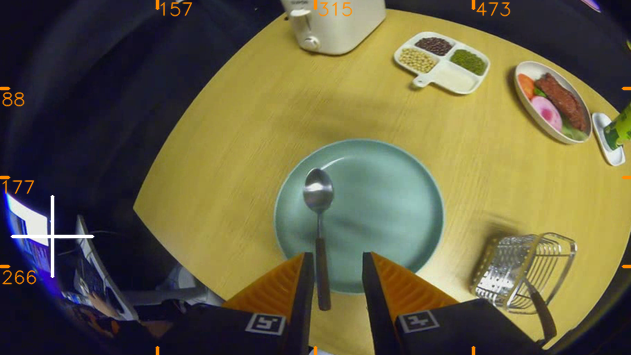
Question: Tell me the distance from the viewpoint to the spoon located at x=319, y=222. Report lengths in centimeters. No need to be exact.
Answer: 28

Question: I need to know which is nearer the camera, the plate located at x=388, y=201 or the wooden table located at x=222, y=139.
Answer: plate

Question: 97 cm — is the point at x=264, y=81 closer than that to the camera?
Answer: Yes.

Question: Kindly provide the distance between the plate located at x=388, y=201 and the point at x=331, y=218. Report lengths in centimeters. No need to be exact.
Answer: 8

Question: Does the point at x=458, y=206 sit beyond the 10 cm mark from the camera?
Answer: Yes.

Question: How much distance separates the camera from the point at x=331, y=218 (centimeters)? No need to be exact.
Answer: 28

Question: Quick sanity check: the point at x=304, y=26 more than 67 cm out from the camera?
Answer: No.

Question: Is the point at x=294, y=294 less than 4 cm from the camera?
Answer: No.

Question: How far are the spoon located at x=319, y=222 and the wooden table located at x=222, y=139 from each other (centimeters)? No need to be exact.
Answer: 25

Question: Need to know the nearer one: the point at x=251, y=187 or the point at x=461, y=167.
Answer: point at x=461, y=167

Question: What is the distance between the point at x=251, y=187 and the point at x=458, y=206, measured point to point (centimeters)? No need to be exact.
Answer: 29

